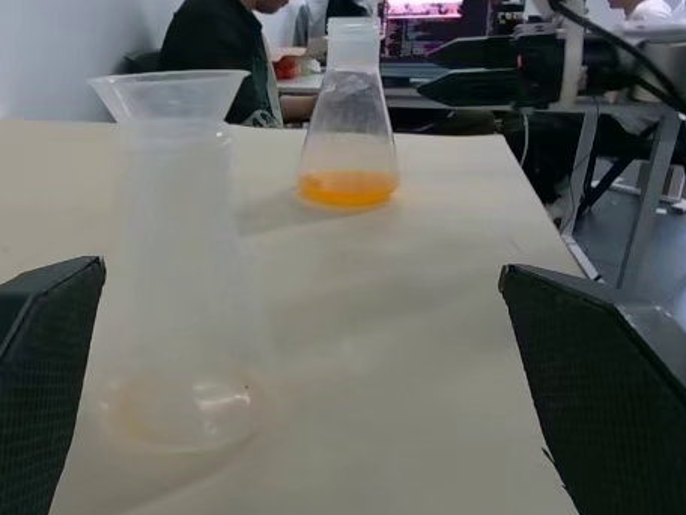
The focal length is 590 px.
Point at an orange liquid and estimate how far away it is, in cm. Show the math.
Position in the image: (349, 188)
Edges: (300, 188), (394, 188)
Apparent size = 394 - 300 = 94 px
True size ≈ 8.2 cm
Depth = focal length · true size / apparent size = 590 · 8.2 / 94 = 51.5 cm
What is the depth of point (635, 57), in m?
0.385
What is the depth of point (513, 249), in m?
0.416
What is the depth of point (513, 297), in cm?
9.9
